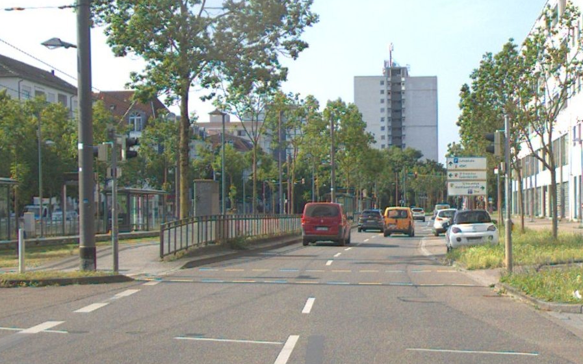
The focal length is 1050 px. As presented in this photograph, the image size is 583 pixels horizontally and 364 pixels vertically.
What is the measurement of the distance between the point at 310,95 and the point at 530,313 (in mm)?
44239

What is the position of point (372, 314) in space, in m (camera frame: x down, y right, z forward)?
(1.94, 1.24, 16.04)

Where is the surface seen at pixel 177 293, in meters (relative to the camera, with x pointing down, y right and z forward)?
(2.02, -2.13, 20.23)

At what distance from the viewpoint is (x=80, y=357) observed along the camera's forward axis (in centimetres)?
1137

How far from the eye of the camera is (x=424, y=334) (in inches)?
529

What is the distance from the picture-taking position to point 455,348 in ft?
39.1

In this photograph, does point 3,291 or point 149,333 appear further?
point 3,291

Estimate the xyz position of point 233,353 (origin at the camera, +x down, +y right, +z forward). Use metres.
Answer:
(1.79, -0.63, 11.51)

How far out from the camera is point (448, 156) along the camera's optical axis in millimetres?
70958

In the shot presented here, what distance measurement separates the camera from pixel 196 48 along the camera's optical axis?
31.3 m

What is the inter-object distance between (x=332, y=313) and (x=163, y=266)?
1264cm

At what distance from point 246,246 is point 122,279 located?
15.0 metres

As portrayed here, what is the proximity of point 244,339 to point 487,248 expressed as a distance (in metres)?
16.5

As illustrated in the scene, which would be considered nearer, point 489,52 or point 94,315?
point 94,315

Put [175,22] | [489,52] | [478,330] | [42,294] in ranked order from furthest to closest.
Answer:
[489,52] > [175,22] > [42,294] > [478,330]

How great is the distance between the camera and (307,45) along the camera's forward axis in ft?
109

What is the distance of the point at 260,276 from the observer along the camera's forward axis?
2509 centimetres

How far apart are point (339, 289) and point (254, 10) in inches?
579

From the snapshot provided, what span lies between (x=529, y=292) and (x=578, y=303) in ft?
8.50

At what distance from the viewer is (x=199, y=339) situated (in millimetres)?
12971

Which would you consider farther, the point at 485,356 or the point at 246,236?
the point at 246,236

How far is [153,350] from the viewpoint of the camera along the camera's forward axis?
39.0 ft

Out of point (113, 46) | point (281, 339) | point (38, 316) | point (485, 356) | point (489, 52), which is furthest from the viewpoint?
point (113, 46)
